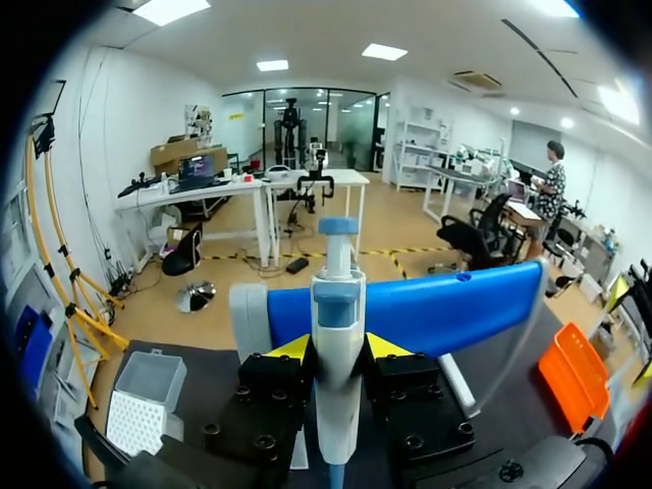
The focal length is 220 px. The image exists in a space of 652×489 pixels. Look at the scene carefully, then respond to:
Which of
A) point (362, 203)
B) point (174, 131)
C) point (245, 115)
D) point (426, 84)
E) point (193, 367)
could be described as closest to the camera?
point (193, 367)

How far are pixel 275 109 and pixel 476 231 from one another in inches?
205.74

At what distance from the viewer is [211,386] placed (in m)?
0.27

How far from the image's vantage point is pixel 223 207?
3.00m

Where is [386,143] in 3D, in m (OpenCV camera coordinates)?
(1.120, -2.488, 4.266)

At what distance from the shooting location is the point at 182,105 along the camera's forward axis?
88.77 inches

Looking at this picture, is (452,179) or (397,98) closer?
(452,179)

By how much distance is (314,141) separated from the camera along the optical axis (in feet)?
4.78

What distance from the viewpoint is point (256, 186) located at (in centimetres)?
139.6

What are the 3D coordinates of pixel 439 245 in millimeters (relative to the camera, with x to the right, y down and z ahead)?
(1210, -116, 2332)

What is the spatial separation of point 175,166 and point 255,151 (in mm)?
3071

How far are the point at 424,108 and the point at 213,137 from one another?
4.64 meters

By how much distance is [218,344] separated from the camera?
3.767ft

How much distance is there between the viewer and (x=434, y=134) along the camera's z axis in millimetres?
3879

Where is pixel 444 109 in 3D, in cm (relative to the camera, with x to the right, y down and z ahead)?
(240.5, -322.9, 354.8)

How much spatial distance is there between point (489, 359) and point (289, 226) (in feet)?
7.96

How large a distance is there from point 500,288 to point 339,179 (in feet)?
5.18

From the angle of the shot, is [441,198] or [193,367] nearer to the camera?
[193,367]

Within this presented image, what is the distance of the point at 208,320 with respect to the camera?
1293 millimetres

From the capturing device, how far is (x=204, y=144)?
3371 millimetres

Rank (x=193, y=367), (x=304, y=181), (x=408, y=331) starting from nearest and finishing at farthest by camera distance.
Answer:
(x=408, y=331) < (x=193, y=367) < (x=304, y=181)

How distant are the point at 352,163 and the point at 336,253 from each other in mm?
5866

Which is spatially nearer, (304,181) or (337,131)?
(304,181)
